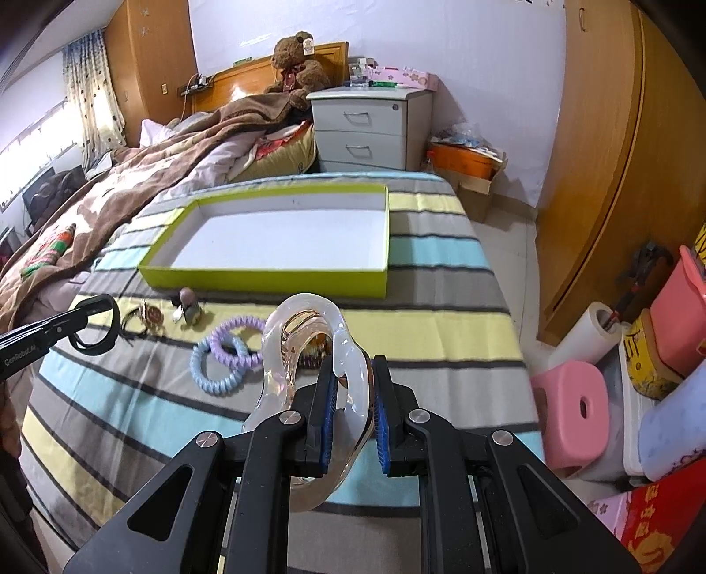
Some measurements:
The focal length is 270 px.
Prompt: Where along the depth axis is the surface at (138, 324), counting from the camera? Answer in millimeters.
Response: 226

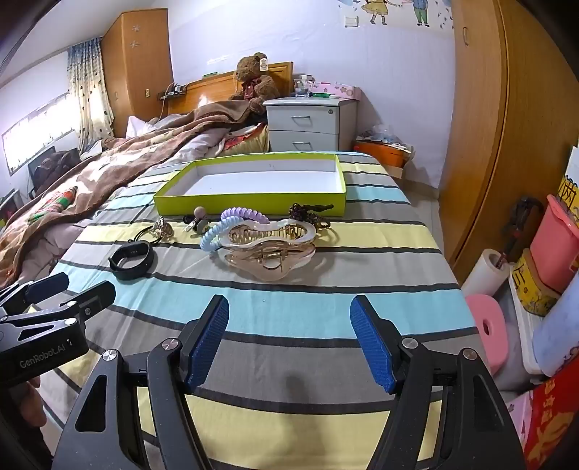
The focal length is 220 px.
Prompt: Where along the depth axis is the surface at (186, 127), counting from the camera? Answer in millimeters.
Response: 1021

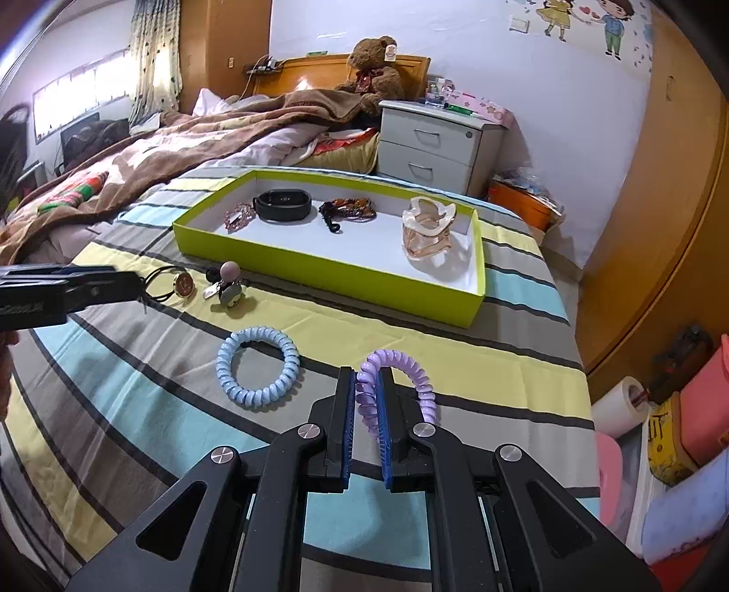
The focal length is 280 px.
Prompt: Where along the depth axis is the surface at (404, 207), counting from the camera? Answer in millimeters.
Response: 296

